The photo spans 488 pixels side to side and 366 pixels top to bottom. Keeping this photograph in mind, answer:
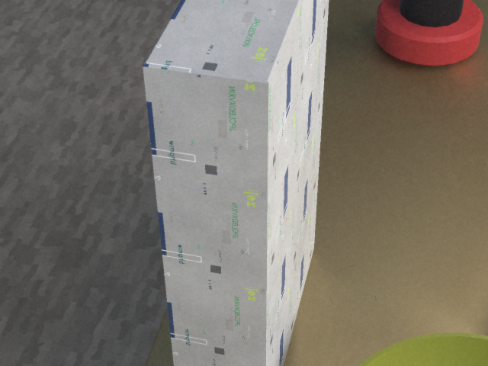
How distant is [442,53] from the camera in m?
0.907

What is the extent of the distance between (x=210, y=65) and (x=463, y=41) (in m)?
0.553

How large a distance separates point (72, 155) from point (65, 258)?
36.4 cm

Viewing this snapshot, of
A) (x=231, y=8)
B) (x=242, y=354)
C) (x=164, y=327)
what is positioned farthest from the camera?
(x=164, y=327)

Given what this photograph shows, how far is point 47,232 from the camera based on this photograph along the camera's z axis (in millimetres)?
2067

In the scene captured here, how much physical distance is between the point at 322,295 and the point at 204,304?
0.189m

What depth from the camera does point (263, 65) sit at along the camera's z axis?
1.359 ft

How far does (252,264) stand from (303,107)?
107 millimetres

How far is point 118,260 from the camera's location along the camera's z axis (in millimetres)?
1999

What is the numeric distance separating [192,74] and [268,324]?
180 mm

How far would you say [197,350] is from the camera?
0.551 meters

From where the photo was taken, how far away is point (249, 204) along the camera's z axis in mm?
458

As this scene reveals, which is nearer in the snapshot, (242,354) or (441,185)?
(242,354)

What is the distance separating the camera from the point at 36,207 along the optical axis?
2133 mm

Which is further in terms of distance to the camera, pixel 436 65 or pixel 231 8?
pixel 436 65

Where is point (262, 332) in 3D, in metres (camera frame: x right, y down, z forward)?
(0.011, 0.088, 0.524)

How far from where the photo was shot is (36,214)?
2113 mm

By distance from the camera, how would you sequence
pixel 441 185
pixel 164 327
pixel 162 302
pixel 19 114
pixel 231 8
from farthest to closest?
pixel 19 114, pixel 162 302, pixel 441 185, pixel 164 327, pixel 231 8

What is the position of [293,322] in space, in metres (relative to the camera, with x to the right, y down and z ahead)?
(0.036, 0.104, 0.659)

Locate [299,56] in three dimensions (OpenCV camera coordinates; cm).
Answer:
(3.0, -6.9, 48.5)

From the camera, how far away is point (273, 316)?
0.543 meters

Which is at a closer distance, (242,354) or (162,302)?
(242,354)

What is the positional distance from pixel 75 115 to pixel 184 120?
2022 millimetres
